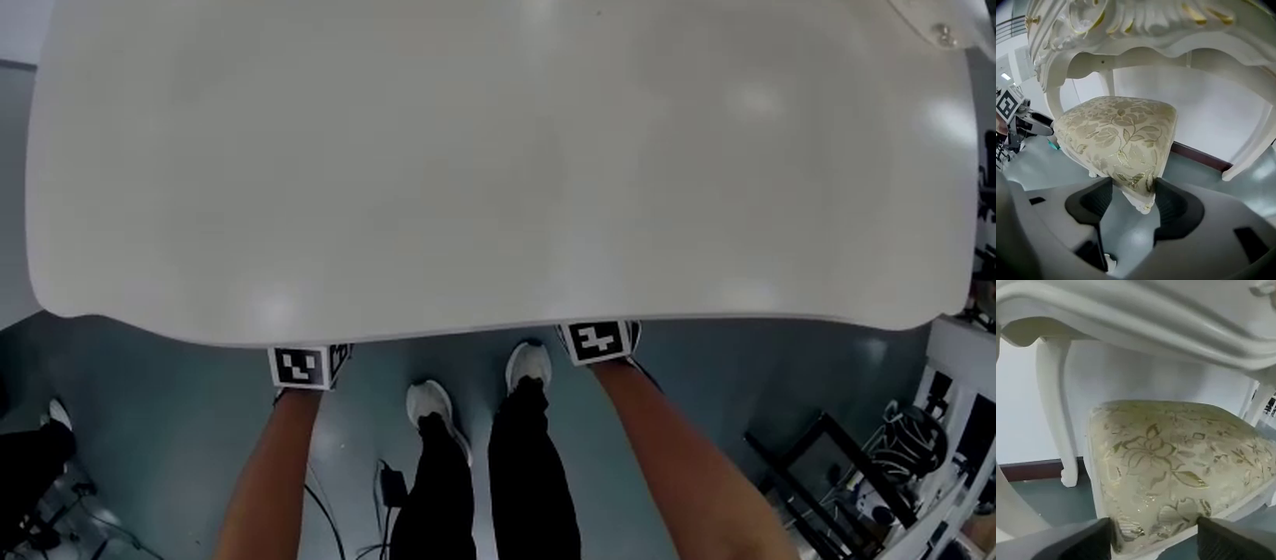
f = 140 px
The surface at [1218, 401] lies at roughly 25 inches from the camera.
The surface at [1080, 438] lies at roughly 22 inches from the camera.
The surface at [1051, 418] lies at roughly 15 inches from the camera.
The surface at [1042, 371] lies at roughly 12 inches from the camera.
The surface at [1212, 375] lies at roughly 22 inches from the camera.
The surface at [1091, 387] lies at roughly 19 inches from the camera.
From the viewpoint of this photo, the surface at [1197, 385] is 23 inches away.
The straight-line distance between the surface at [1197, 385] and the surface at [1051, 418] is 22 inches.
